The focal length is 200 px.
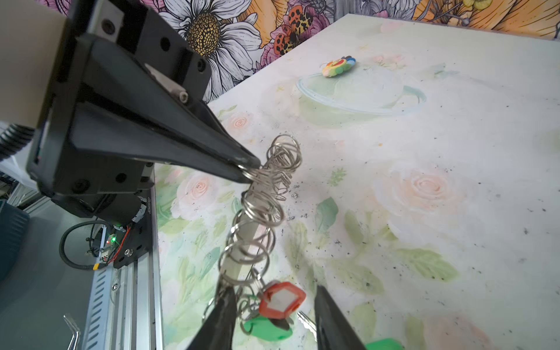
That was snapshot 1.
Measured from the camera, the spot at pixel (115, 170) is 11.5 cm away.
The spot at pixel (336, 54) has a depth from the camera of 49.8 cm.
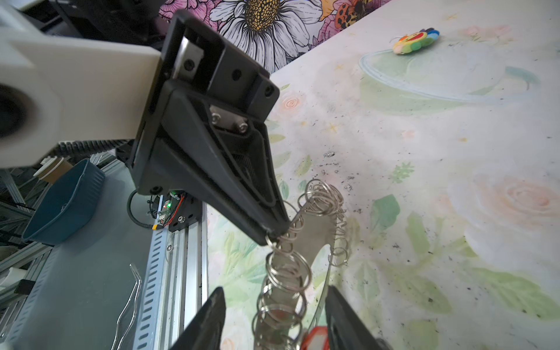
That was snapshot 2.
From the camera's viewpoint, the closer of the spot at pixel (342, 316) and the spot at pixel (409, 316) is the spot at pixel (342, 316).
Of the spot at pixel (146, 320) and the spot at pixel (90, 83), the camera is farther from the spot at pixel (146, 320).
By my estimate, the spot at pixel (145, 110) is 11.4 cm from the camera.
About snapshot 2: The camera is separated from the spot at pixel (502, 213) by 19.8 cm.
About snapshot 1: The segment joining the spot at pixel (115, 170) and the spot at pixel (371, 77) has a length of 45.7 cm.
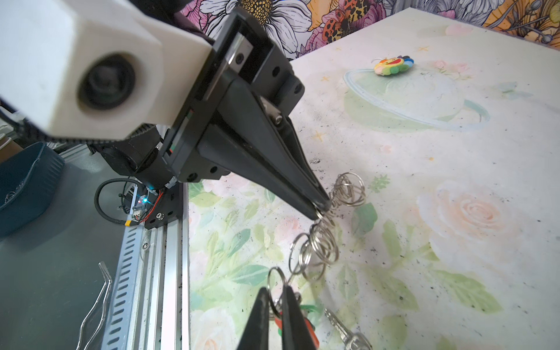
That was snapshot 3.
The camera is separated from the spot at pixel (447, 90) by 35.5 cm.
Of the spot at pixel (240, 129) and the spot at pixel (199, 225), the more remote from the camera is the spot at pixel (199, 225).
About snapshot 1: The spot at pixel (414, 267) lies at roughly 20.7 cm from the camera.
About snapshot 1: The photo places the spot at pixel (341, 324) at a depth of 6.6 cm.
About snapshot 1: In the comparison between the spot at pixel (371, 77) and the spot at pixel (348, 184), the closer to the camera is the spot at pixel (348, 184).
